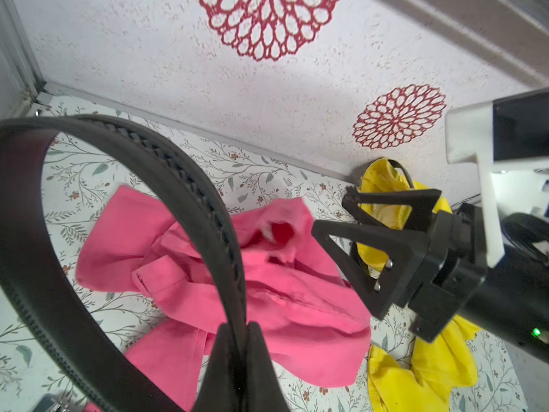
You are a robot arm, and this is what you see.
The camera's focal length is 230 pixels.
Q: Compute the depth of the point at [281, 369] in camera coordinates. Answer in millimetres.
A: 378 millimetres.
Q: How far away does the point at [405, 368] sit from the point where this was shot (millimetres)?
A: Estimated at 487 millimetres.
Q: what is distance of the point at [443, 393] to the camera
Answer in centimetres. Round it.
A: It's about 47 centimetres away.
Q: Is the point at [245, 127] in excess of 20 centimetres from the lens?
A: yes
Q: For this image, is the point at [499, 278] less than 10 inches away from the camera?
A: yes
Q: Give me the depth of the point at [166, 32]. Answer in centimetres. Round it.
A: Approximately 36 centimetres.
